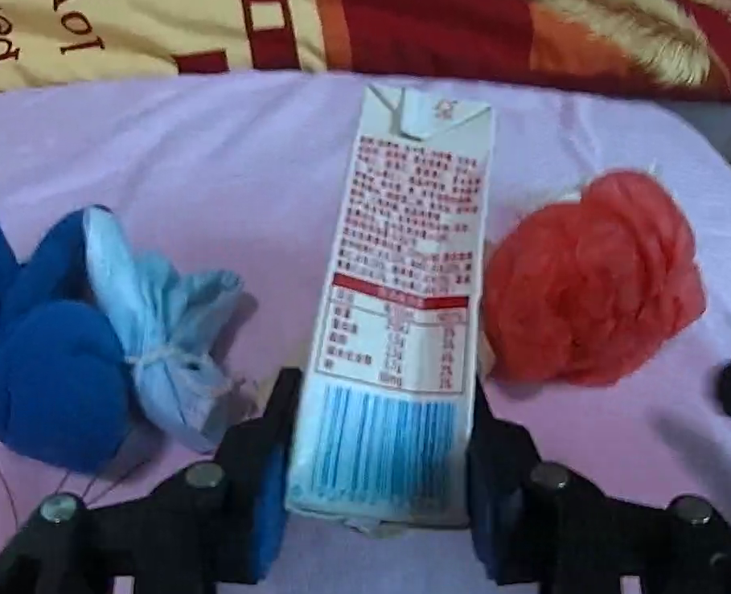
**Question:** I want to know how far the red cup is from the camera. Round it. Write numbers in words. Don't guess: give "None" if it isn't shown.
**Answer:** None

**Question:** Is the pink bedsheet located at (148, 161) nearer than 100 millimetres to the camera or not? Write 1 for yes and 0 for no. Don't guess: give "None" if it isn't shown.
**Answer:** 0

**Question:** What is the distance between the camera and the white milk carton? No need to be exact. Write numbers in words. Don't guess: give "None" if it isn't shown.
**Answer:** one hundred eight millimetres

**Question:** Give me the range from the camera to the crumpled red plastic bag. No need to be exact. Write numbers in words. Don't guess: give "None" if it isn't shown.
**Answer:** one hundred thirty-nine millimetres

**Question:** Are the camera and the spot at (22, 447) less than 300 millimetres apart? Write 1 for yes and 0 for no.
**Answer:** 1

